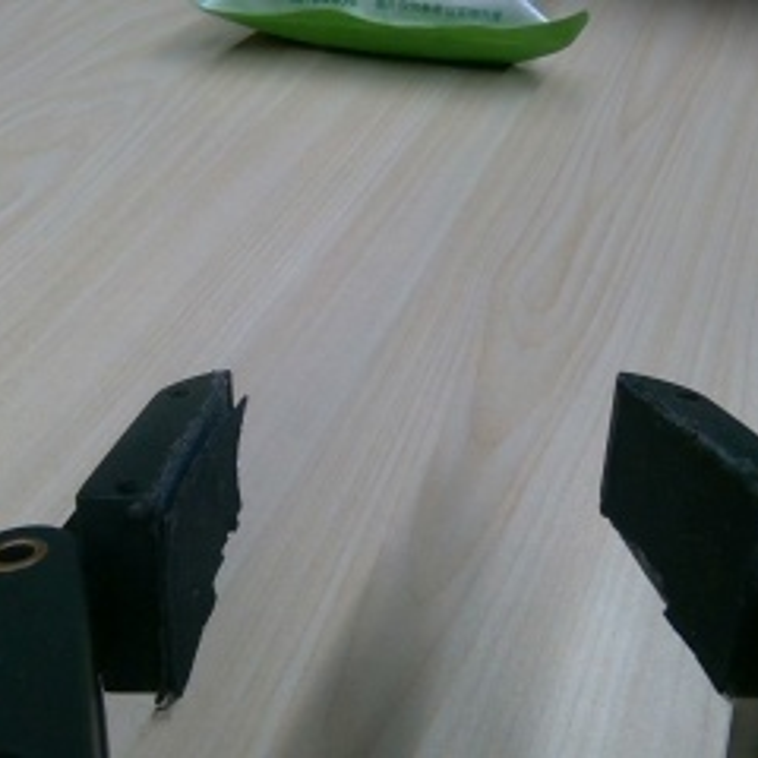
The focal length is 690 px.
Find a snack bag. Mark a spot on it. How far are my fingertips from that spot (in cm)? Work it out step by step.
Where the fingertips would meet: at (421, 425), depth ≈ 11.4 cm
Snack bag: at (431, 36), depth ≈ 25.9 cm
Forward = object depth − fingertip depth = 25.9 − 11.4 = 14.5 cm
Right of the fingertips ≈ 1.6 cm
Down from the fingertips ≈ -13.8 cm
Distance = √(forward² + right² + down²) = √(14.5² + 1.6² + (-13.8)²) = 20.1 cm
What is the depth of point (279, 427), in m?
0.173
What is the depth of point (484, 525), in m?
0.162
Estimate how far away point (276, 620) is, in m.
0.146
